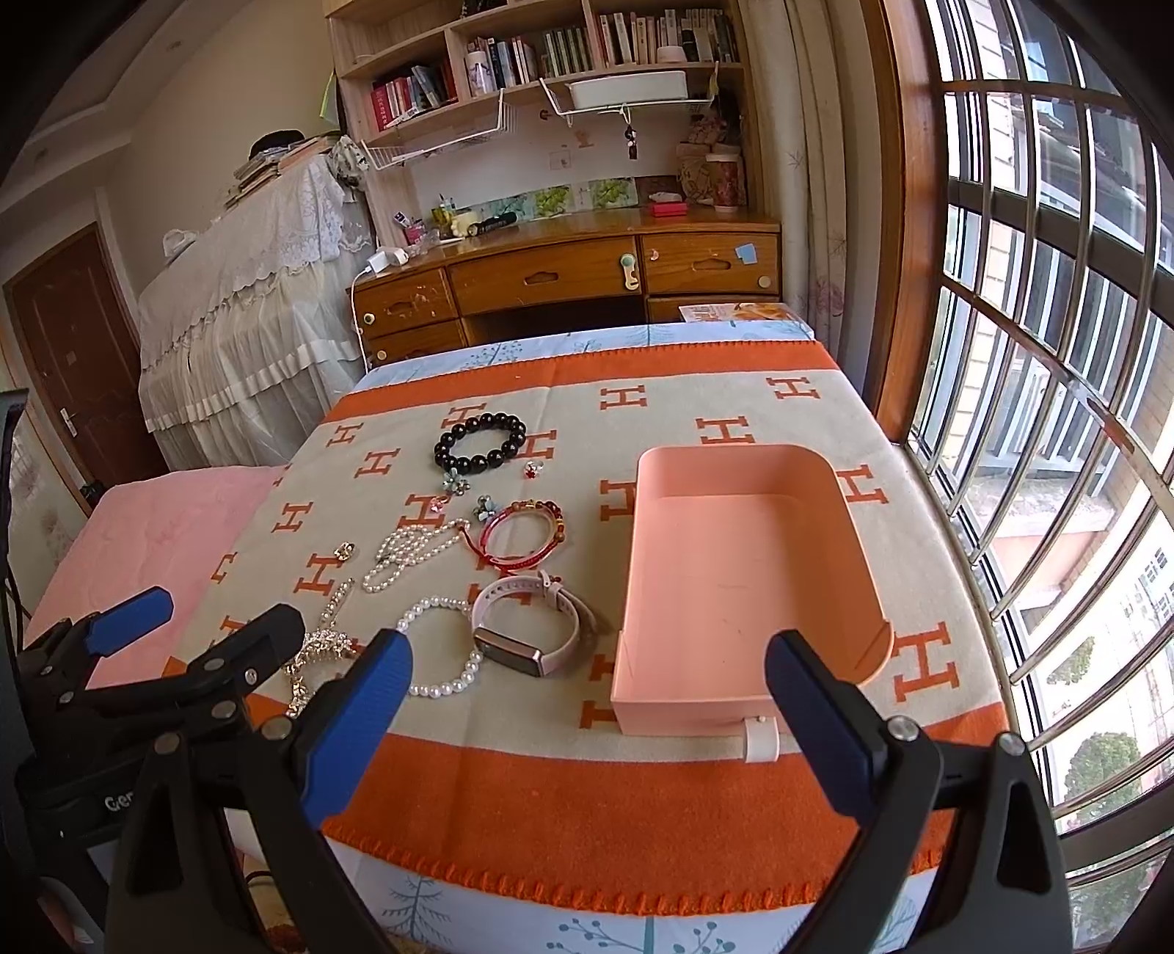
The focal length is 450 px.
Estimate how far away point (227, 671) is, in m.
0.088
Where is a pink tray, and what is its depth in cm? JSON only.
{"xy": [743, 534], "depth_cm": 28.7}
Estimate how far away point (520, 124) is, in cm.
109.2
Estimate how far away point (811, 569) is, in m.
0.255
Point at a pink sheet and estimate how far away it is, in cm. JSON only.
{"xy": [202, 511], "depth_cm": 70.3}
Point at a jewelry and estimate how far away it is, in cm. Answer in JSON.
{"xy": [507, 422], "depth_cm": 42.8}
